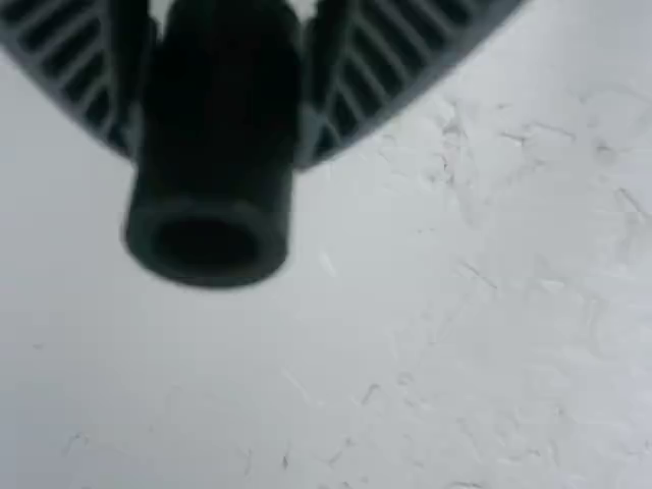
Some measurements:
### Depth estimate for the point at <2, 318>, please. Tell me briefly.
The point at <2, 318> sits about 24.1 cm away.

